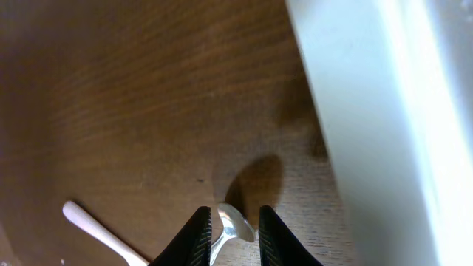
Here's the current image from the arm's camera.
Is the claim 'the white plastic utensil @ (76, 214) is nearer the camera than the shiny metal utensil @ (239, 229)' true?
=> No.
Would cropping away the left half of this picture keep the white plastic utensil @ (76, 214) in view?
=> No.
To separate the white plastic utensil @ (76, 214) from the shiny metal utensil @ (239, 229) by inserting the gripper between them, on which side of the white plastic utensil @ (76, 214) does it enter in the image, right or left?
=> Right.
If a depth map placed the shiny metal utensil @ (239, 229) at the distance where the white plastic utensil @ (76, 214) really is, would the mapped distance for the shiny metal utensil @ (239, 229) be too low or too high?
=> Too high.
